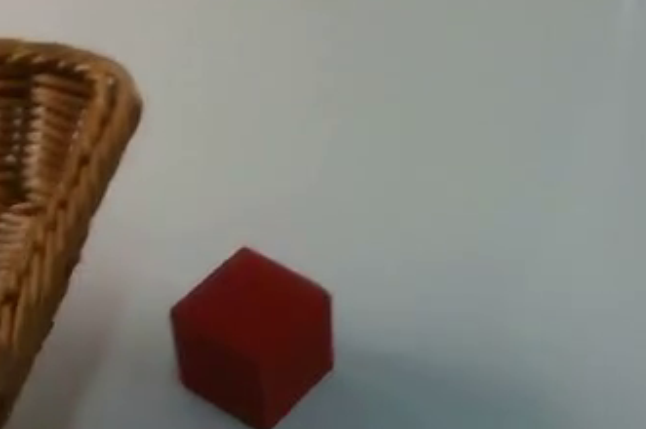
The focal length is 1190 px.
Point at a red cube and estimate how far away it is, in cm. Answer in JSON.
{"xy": [250, 338], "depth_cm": 48.7}
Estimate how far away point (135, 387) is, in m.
0.54
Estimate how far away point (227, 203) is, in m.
0.62
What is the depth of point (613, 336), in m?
0.55
